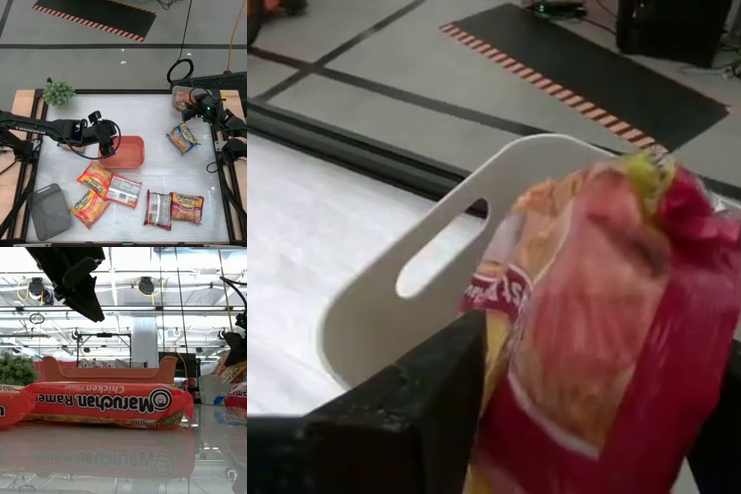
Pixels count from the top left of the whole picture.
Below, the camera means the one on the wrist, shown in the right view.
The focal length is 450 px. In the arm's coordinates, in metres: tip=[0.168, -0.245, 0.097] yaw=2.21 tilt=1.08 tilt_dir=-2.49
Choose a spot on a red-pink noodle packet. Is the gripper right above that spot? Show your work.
Red-pink noodle packet: at (598, 316)
Where the gripper would land: (568, 324)
Error right in the picture: about 0.002 m
Error up in the picture: about -0.017 m
Picture right, in the arm's axes = (cos(yaw), sin(yaw)) = (cos(2.21), sin(2.21)) = (-0.597, 0.803)
Picture up, in the arm's axes = (-sin(yaw), cos(yaw)) = (-0.803, -0.597)
Move = error right * picture right + error up * picture up = 0.002 * (-0.597, 0.803) + (-0.017) * (-0.803, -0.597) = (0.012, 0.012) m
Goal = tip + move = (0.168, -0.245) + (0.012, 0.012) = (0.180, -0.233) m
Length of the move = sqrt(0.012^2 + 0.012^2) = 0.017 m
Lined up (within 0.02 m)? 0.017 < 0.02, so yes
